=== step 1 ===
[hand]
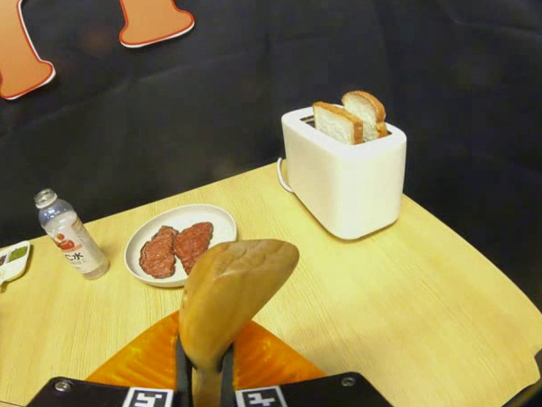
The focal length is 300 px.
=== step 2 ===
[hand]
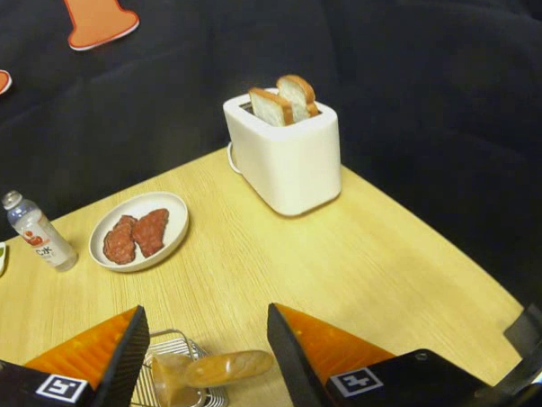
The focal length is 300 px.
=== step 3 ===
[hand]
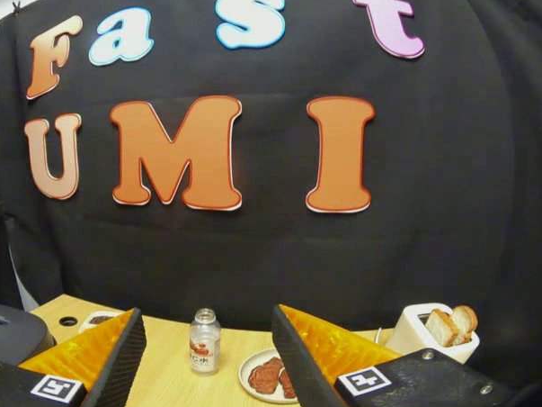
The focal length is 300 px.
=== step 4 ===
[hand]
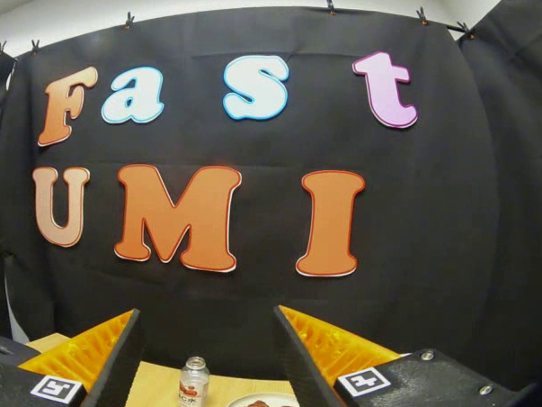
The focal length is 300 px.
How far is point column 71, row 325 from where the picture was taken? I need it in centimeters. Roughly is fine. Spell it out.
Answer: Seventy-eight centimetres
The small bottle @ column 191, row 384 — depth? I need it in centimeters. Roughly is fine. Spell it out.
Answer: Forty-eight centimetres
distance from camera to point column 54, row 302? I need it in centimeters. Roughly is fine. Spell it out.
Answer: Seventy-nine centimetres
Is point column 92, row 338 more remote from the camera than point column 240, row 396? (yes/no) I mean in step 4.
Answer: No
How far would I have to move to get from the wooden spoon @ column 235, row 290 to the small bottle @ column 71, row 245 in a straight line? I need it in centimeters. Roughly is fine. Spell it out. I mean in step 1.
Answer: Forty-four centimetres
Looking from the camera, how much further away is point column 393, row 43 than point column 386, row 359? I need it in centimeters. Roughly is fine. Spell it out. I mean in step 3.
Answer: Fifty-four centimetres
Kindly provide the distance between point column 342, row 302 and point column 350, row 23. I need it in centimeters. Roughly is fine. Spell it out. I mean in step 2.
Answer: Seventy centimetres
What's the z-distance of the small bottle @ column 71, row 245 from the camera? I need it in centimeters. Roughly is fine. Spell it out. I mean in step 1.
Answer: Thirty-nine centimetres
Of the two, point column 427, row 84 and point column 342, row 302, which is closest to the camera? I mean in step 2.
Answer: Point column 342, row 302
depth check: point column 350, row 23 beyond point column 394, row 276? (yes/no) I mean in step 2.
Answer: Yes
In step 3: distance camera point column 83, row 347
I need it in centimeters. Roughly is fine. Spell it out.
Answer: Nine centimetres
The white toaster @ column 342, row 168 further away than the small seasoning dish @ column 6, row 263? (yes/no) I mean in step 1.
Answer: No
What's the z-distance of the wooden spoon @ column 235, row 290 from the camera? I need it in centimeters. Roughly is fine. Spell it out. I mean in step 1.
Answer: Nine centimetres
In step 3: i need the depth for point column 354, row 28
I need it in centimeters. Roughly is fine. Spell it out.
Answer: Sixty-three centimetres
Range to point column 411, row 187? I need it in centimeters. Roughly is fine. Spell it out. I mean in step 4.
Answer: Seventy-five centimetres
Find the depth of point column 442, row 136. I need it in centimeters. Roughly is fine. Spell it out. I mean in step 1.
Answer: Sixty-three centimetres
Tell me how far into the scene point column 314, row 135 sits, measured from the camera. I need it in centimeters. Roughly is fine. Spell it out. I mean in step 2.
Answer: Thirty-eight centimetres
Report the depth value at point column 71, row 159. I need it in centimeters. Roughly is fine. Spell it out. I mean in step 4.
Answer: Eighty centimetres
